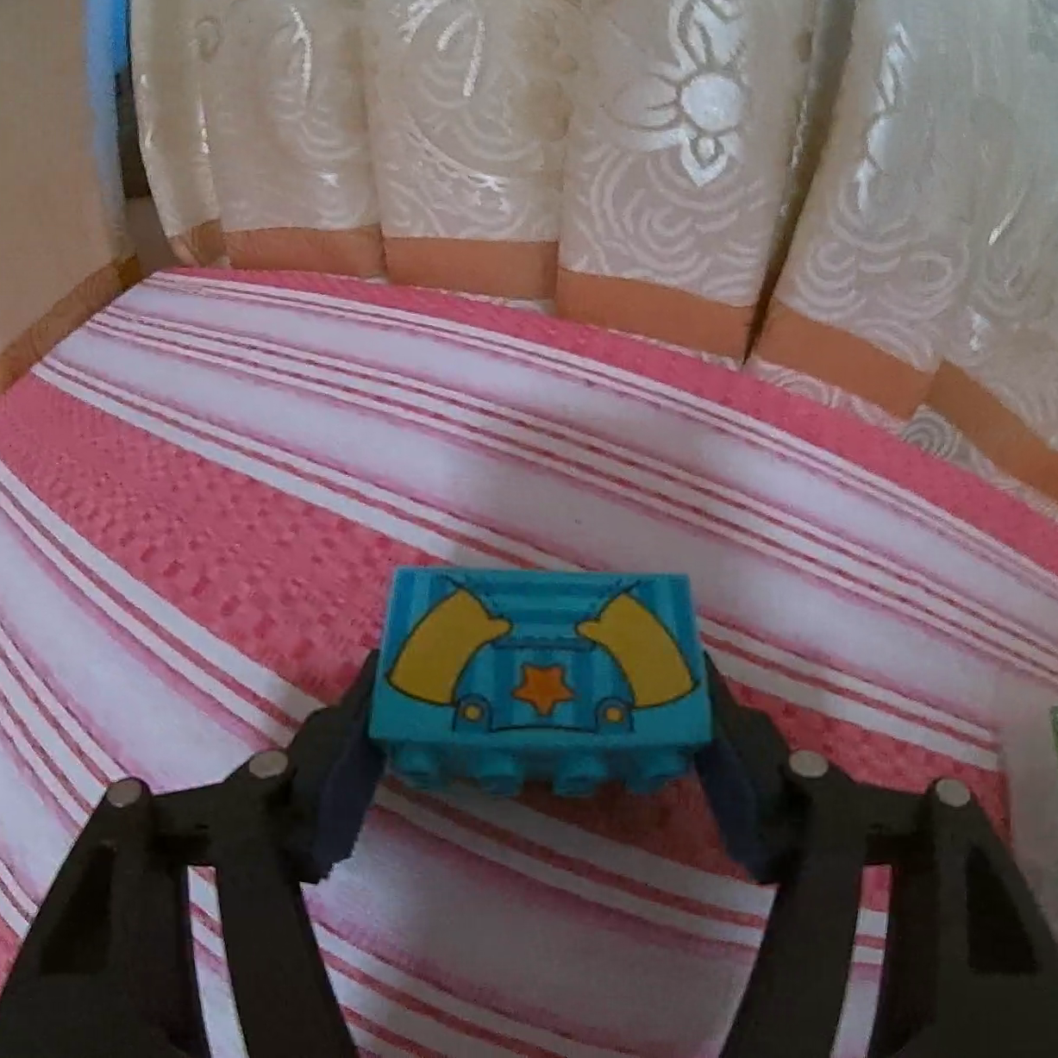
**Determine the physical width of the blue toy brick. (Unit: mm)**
That'd be about 42 mm.

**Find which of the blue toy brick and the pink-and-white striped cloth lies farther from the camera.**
It would be the pink-and-white striped cloth.

